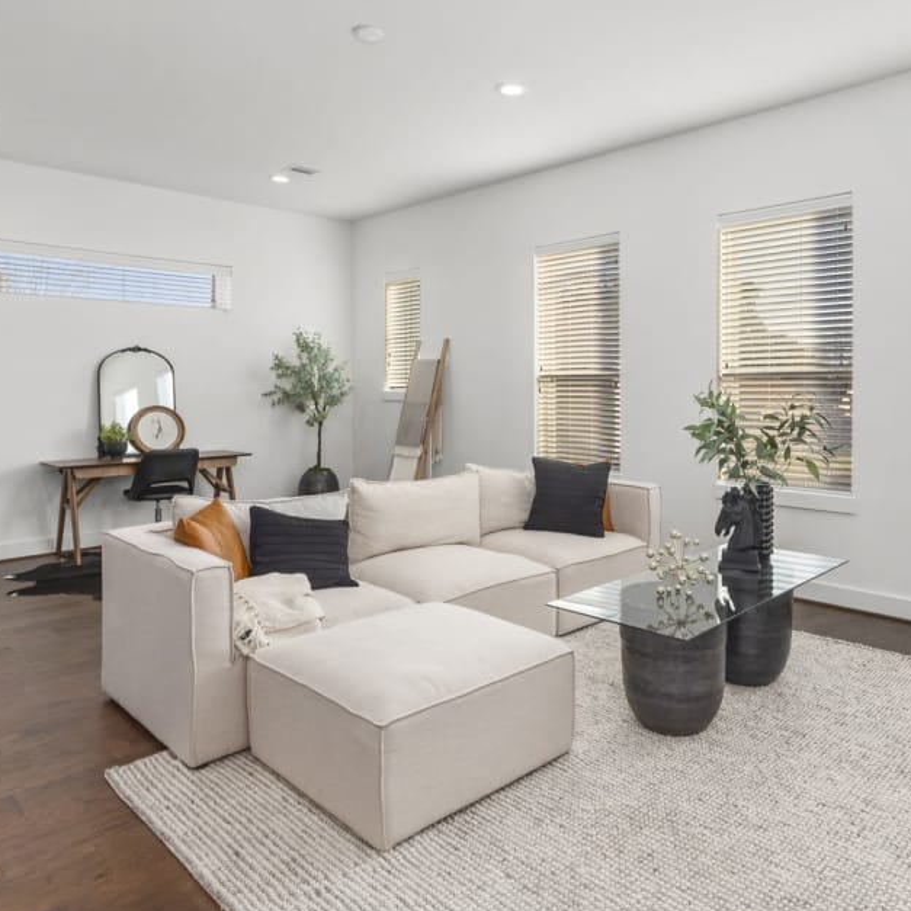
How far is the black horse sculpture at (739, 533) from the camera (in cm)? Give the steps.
Endpoints: (735, 487), (738, 569)
Physical size ~ 33.3 cm
Apparent size = sqrt((738 - 735)**2 + (569 - 487)**2) = 82 px
Focal length ~ 790 px
Distance = focal length * physical size / apparent size = 790 * 33.3 / 82 = 320.8 cm
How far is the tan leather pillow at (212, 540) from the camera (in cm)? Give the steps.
Endpoints: (175, 521), (250, 568)
Physical size ~ 33.2 cm
Apparent size = sqrt((250 - 175)**2 + (568 - 521)**2) = 89 px
Distance = focal length * physical size / apparent size = 790 * 33.2 / 89 = 294.7 cm
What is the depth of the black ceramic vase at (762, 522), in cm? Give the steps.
Endpoints: (762, 482), (761, 563)
Physical size ~ 34.4 cm
Apparent size = sqrt((762 - 761)**2 + (563 - 482)**2) = 81 px
Distance = focal length * physical size / apparent size = 790 * 34.4 / 81 = 335.5 cm
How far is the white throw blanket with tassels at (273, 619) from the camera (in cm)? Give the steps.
Endpoints: (232, 614), (324, 614)
Physical size ~ 32.4 cm
Apparent size = 324 - 232 = 92 px
Distance = focal length * physical size / apparent size = 790 * 32.4 / 92 = 278.2 cm
